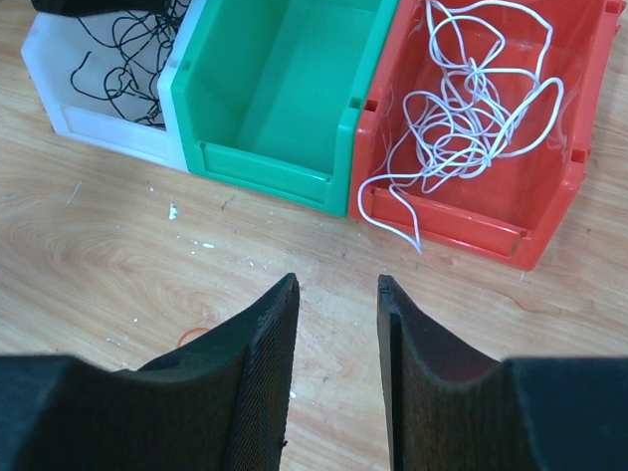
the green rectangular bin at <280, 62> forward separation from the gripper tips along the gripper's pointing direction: 0.242 m.
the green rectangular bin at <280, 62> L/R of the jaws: Left.
